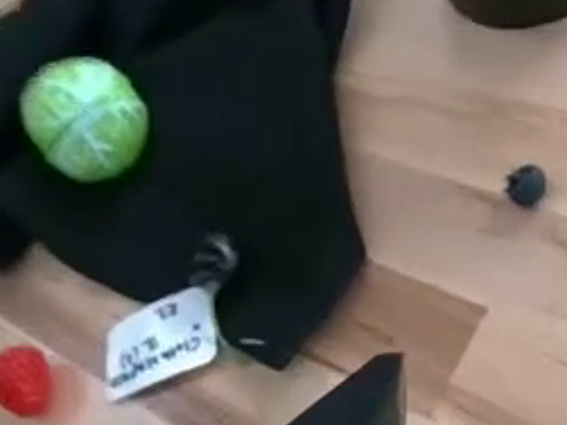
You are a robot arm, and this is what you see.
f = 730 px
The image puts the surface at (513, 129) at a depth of 284 millimeters.
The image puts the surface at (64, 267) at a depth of 354 millimeters.
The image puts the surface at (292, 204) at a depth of 299 millimeters.
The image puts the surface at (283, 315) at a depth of 274 millimeters.
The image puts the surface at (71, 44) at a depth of 400 millimeters.
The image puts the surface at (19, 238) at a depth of 371 millimeters.
